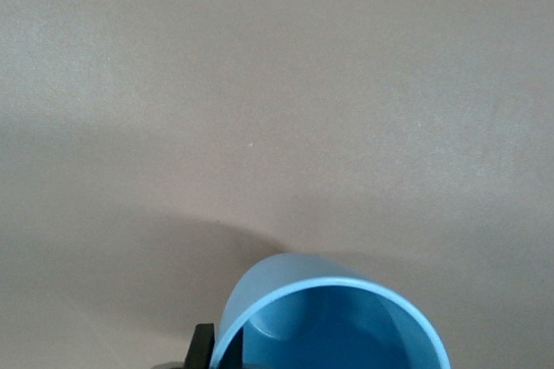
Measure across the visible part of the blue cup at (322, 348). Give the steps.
Real size ≈ 8.0 cm
Edge pixels: (216, 345), (446, 353)
Size in pixels = sqrt((446 - 216)^2 + (353 - 345)^2) = 230 px
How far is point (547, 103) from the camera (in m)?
0.22
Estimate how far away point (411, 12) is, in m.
0.21
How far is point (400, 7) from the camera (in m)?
0.21
